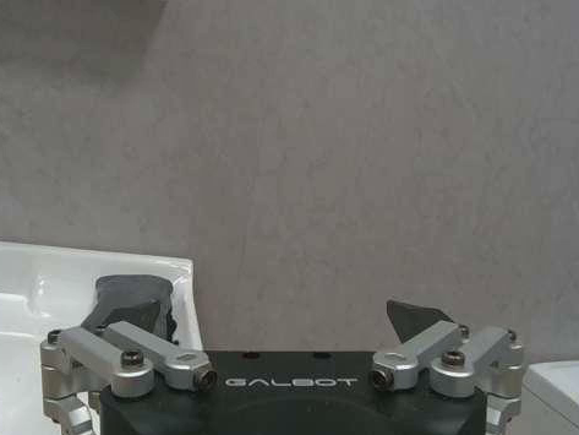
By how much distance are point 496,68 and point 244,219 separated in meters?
0.466

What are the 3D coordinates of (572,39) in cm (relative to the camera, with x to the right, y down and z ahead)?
(45.8, -28.9, 79.2)

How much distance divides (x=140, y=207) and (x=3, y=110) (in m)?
0.221

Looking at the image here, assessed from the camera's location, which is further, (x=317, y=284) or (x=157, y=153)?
(x=317, y=284)

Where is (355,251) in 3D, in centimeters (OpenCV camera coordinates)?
(10.6, 5.5, 79.1)

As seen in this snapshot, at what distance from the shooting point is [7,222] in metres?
0.627

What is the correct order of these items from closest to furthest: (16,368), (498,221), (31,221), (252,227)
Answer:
(16,368), (31,221), (252,227), (498,221)

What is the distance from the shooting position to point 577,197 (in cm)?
88.3

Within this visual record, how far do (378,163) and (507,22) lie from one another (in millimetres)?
296

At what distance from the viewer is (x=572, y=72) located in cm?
81.0

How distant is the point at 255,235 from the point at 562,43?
1.924ft

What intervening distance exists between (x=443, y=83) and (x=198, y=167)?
0.401m

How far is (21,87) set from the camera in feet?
1.924

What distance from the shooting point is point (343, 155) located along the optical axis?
0.739 metres

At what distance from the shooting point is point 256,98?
2.230ft

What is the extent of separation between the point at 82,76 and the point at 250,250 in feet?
1.143

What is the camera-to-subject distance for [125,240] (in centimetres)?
68.2

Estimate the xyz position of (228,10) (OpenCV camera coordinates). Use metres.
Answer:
(-0.084, -0.284, 0.635)

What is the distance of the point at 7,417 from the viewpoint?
467 millimetres

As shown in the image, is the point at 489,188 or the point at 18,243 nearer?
the point at 18,243

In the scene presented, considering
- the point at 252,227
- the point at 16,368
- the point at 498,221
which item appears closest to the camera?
the point at 16,368

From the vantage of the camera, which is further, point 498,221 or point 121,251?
point 498,221

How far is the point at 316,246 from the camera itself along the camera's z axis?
0.769 meters
